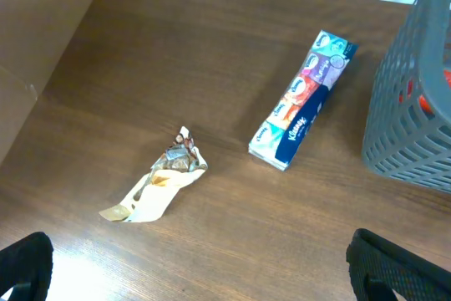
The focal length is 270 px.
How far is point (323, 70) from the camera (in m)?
0.477
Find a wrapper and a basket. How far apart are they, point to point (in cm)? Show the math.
Wrapper: pixel (179, 166), depth ≈ 45.3 cm
Basket: pixel (421, 143), depth ≈ 28.4 cm
Difference across the image ≈ 27.7 cm
Depth difference = 45.3 - 28.4 = 16.9 cm
Total distance = sqrt(difference across the image^2 + depth difference^2) = sqrt(27.7^2 + 16.9^2) = 32.4 cm
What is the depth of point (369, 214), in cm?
44.9
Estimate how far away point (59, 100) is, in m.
0.607
